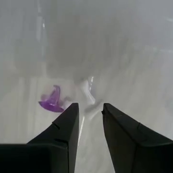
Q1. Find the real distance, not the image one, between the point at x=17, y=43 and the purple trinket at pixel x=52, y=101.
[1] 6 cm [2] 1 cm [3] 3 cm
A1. [1]

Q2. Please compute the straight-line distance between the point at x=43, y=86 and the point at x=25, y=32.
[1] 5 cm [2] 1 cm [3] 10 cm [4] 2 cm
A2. [1]

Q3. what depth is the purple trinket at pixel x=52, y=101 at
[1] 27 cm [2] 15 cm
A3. [2]

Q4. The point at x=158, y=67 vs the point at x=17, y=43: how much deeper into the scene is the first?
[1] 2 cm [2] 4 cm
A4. [1]

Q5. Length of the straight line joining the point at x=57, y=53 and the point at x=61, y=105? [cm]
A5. 5 cm

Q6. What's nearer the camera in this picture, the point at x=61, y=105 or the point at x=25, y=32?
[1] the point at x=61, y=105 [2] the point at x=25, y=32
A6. [2]

